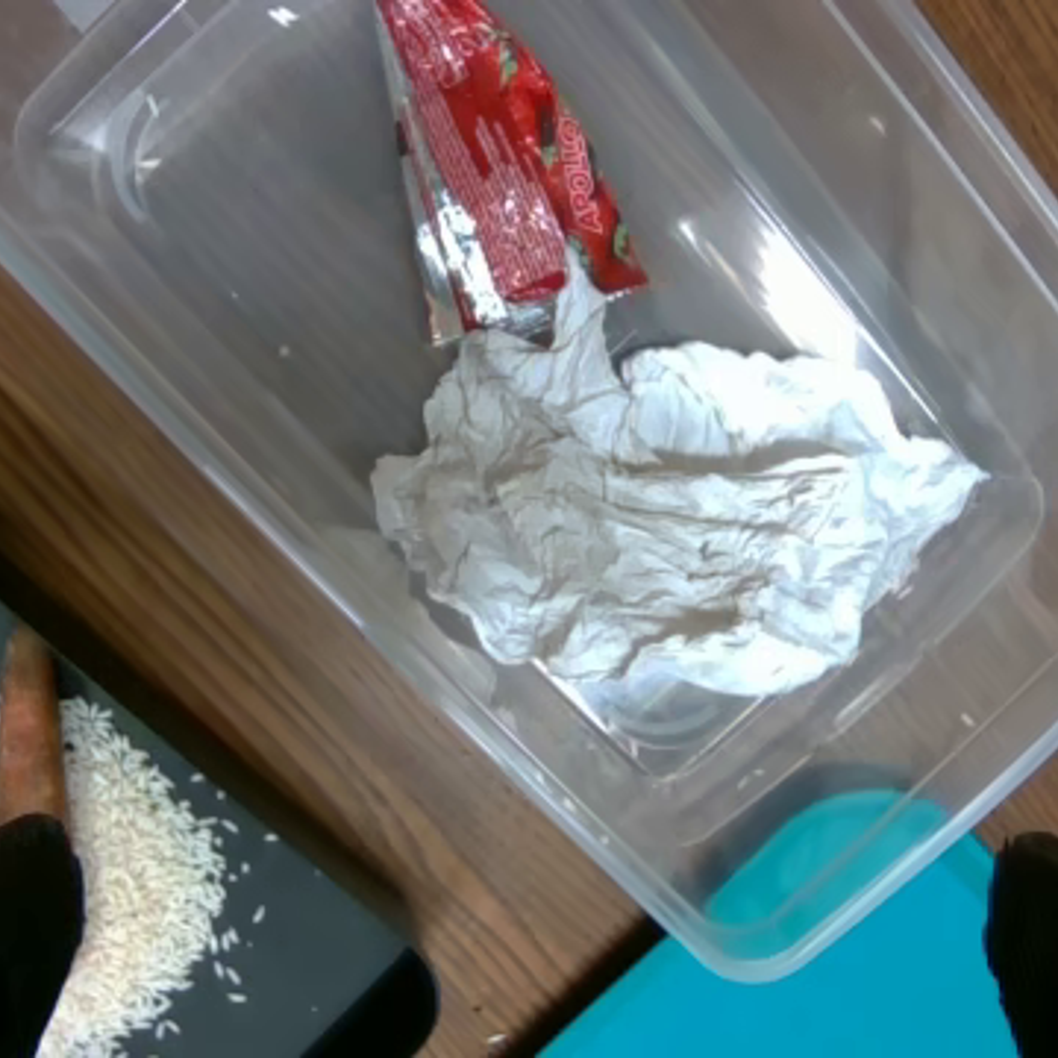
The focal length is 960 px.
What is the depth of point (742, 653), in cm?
29.3
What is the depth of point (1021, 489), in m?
0.335
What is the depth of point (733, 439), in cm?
30.7
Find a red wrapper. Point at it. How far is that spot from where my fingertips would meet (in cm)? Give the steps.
Where the fingertips would meet: at (531, 871), depth ≈ 9.5 cm
Red wrapper: at (512, 201), depth ≈ 27.0 cm
Ahead = object depth − fingertip depth = 27.0 − 9.5 = 17.5 cm
Right of the fingertips ≈ -0.7 cm
Down from the fingertips ≈ -12.8 cm
Distance = √(ahead² + right² + down²) = √(17.5² + (-0.7)² + (-12.8)²) = 21.7 cm
